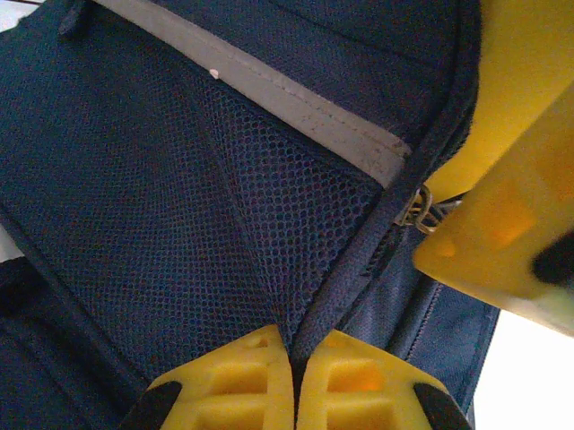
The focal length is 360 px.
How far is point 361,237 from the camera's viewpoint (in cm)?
7.2

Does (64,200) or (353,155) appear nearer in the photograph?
(353,155)

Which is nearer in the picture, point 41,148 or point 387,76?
point 387,76

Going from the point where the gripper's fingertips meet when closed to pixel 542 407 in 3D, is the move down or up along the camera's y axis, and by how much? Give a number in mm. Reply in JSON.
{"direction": "down", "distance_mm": 72}

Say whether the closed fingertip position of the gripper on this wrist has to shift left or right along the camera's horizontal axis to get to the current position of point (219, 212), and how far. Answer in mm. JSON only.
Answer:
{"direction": "left", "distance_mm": 22}

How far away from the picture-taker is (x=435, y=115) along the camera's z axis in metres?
0.072

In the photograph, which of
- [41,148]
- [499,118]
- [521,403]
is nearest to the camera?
[499,118]

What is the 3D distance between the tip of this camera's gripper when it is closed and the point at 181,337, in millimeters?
37

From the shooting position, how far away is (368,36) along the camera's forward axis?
0.281 feet

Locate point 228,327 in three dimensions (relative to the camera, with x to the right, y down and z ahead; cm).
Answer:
(-1.7, 3.2, 10.3)

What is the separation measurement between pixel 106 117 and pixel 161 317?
0.086 metres

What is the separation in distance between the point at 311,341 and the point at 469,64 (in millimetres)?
66

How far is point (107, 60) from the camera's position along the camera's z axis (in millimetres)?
147

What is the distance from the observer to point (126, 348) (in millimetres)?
114

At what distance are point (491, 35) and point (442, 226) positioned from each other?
0.042 m

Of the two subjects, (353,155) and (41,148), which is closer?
(353,155)

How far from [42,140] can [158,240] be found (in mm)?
81

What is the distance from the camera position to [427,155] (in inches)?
2.80

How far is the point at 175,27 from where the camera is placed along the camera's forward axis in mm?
112

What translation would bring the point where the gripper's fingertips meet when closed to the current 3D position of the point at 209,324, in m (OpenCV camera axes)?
(-0.024, -0.002, 0.012)

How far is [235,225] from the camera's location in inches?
4.20

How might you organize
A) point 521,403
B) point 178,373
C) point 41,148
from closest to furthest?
1. point 178,373
2. point 41,148
3. point 521,403

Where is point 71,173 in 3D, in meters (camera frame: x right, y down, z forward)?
(-0.087, -0.018, 0.143)

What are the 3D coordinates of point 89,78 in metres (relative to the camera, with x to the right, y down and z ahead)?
(-0.084, -0.060, 0.151)

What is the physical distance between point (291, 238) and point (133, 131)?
8.8 cm

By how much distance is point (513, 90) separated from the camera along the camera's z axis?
8.2 centimetres

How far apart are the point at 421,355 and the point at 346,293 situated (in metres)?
0.115
